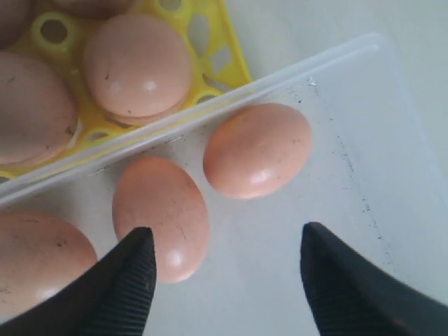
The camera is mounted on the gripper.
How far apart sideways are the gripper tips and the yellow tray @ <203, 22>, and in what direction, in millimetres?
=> 10 millimetres left
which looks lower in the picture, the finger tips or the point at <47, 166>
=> the finger tips
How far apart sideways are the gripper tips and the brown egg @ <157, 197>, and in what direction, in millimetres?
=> 29 millimetres left
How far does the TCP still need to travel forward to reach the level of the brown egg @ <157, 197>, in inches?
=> 1.3 inches
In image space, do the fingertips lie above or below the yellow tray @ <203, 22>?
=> below
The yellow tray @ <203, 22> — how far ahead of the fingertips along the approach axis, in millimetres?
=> 81 millimetres
